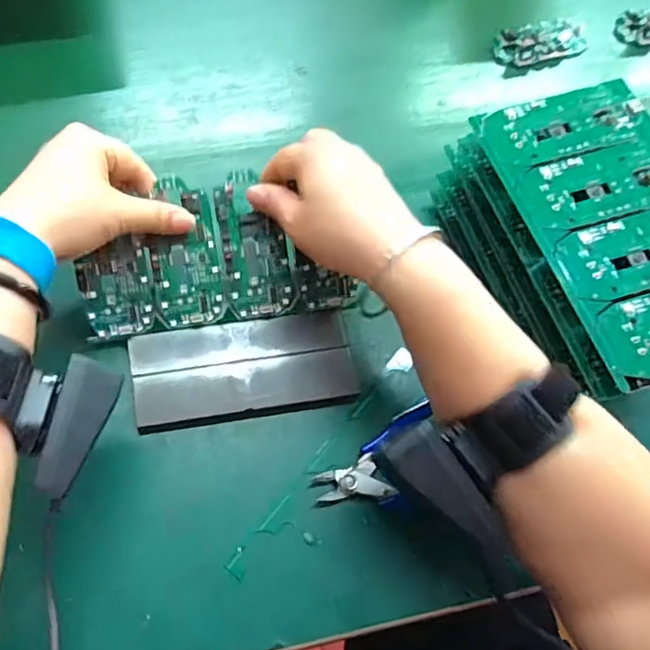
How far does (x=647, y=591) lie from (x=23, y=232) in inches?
13.15

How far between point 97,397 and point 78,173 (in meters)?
0.12

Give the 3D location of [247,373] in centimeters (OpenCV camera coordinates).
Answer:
(-5.3, 3.4, 36.8)

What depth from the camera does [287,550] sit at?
13.08 inches

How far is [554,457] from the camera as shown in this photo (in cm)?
28.2

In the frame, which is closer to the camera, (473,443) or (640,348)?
(473,443)

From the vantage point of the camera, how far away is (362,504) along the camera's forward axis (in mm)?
353

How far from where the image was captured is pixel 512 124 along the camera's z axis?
1.258ft

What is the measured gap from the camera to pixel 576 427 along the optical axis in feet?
0.94

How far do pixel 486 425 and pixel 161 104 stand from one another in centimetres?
37.3

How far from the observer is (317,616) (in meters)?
0.32

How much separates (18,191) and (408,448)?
0.793 ft

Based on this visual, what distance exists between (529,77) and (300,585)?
0.50 m

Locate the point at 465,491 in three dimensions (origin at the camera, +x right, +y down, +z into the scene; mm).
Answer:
(70, 87, 293)

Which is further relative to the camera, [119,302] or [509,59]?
[509,59]

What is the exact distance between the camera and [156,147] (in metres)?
0.47

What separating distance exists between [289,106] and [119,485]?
357 mm

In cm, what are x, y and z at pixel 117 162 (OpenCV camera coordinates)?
(-12.7, -9.8, 33.2)

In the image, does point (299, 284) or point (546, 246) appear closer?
point (546, 246)

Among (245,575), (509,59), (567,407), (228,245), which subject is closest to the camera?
(567,407)

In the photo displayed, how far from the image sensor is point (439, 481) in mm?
290

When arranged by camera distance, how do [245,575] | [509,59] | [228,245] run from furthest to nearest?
[509,59], [228,245], [245,575]

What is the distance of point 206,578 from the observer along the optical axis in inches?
12.51
